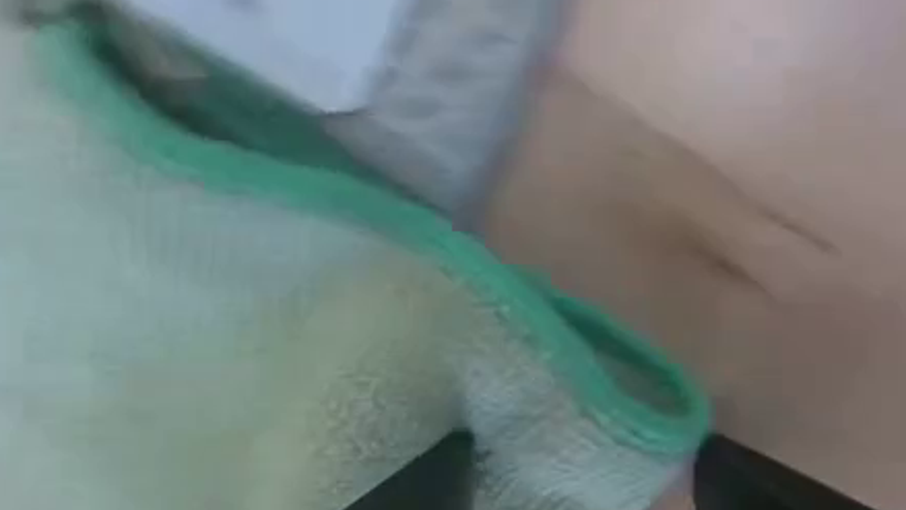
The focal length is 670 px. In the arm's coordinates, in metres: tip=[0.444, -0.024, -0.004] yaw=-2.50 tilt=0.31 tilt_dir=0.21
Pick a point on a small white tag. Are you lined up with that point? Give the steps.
Small white tag: at (300, 21)
Where the gripper would land: (584, 457)
Error right in the image ≈ -0.046 m
Error up in the image ≈ 0.068 m
Image right, in the arm's axes = (cos(yaw), sin(yaw)) = (cos(-2.50), sin(-2.50)) = (-0.801, -0.598)
Image up, in the arm's axes = (-sin(yaw), cos(yaw)) = (0.598, -0.801)
Move = error right × image right + error up × image up = -0.046 × (-0.801, -0.598) + 0.068 × (0.598, -0.801) = (0.078, -0.027) m
New position = tip + move = (0.444, -0.024) + (0.078, -0.027) = (0.522, -0.051) m
Distance to move = √(0.078² + (-0.027)²) = 0.083 m
Lined up (within 0.02 m)? 0.083 ≥ 0.02, so no
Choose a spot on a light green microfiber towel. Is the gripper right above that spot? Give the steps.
Light green microfiber towel: at (180, 329)
Where the gripper would land: (584, 457)
Error right in the image ≈ -0.075 m
Error up in the image ≈ 0.018 m
Image right, in the arm's axes = (cos(yaw), sin(yaw)) = (cos(-2.50), sin(-2.50)) = (-0.801, -0.598)
Image up, in the arm's axes = (-sin(yaw), cos(yaw)) = (0.598, -0.801)
Move = error right × image right + error up × image up = -0.075 × (-0.801, -0.598) + 0.018 × (0.598, -0.801) = (0.071, 0.030) m
New position = tip + move = (0.444, -0.024) + (0.071, 0.030) = (0.515, 0.006) m
Distance to move = √(0.071² + 0.030²) = 0.077 m
Lined up (within 0.02 m)? 0.077 ≥ 0.02, so no
